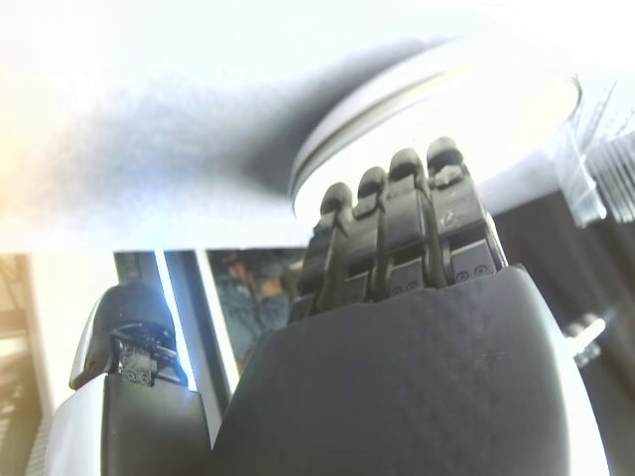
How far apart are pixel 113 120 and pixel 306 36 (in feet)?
0.298

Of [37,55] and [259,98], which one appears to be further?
[259,98]

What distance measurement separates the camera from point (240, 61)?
13.6 cm

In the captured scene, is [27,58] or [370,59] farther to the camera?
[370,59]

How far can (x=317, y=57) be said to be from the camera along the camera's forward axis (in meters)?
0.148

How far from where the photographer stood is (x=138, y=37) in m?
0.109

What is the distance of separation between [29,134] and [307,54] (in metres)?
0.121

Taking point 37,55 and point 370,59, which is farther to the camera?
point 370,59

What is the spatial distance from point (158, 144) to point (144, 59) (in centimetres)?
5.5

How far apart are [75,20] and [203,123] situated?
6.9cm

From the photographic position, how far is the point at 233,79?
14.4cm

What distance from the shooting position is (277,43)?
0.133 metres

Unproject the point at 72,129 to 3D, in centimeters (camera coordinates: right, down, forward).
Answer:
(-11.4, -5.3, 13.7)

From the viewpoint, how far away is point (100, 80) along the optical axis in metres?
0.120

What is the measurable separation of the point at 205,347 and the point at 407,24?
25.83 inches

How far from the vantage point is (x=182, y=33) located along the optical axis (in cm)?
11.4

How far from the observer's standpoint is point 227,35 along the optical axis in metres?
0.122

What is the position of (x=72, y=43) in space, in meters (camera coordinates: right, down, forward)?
(-0.086, -0.068, 0.103)

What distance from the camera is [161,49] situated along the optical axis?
0.385 feet

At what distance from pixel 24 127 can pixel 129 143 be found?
40 mm

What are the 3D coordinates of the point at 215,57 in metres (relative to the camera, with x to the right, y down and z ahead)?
(-0.049, -0.078, 0.129)
